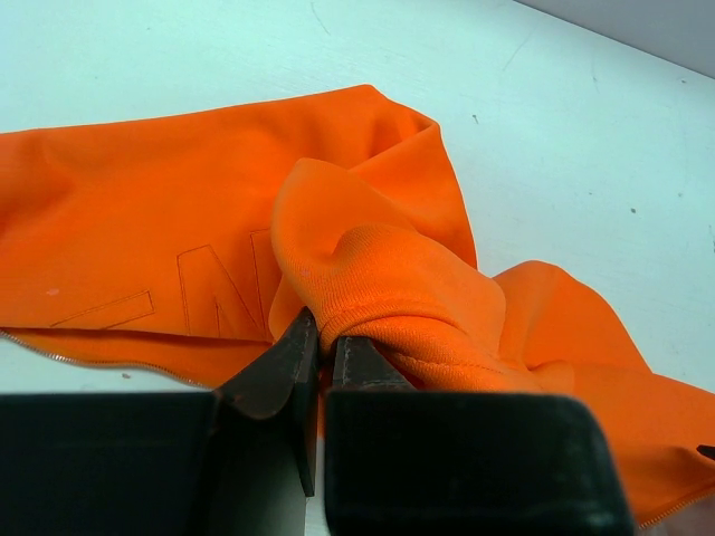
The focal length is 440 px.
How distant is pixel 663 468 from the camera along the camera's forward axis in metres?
0.301

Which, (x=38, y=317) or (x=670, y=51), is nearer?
(x=38, y=317)

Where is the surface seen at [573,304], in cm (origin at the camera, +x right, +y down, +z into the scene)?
(18.1, 2.6, 35.2)

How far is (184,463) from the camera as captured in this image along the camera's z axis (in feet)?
0.121

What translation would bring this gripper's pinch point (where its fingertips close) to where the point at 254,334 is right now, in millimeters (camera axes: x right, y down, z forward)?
(-65, 29, 175)

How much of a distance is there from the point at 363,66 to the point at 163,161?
0.724ft

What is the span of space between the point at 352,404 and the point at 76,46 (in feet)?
1.536

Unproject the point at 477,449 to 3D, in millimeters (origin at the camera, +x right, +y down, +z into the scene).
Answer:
(9, 13, 32)

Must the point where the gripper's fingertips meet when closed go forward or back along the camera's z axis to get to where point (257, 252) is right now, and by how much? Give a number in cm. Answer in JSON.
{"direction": "forward", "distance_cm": 18.4}

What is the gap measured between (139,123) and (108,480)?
0.382 m

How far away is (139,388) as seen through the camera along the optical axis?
338 millimetres

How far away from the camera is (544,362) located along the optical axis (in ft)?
1.090

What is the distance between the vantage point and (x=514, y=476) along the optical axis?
0.031 meters

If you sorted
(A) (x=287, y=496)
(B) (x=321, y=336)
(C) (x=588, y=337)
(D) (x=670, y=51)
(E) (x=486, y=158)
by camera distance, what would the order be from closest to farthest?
1. (A) (x=287, y=496)
2. (B) (x=321, y=336)
3. (C) (x=588, y=337)
4. (E) (x=486, y=158)
5. (D) (x=670, y=51)

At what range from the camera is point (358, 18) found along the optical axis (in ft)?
1.480

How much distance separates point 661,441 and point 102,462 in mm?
384

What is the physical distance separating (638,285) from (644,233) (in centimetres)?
6.1

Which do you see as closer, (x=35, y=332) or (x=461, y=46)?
(x=35, y=332)

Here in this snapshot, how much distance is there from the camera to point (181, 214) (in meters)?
0.347

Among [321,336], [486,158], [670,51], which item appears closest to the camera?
[321,336]

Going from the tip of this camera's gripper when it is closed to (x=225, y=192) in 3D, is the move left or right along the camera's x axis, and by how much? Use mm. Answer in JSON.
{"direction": "left", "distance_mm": 94}

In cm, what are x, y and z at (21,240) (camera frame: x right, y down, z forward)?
(-25.0, -2.4, 33.2)

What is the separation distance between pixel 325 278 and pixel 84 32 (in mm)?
403

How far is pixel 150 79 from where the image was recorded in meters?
0.389

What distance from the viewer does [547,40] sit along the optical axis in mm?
504

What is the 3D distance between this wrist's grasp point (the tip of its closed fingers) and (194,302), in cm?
21.1

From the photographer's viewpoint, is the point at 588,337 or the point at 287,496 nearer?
the point at 287,496
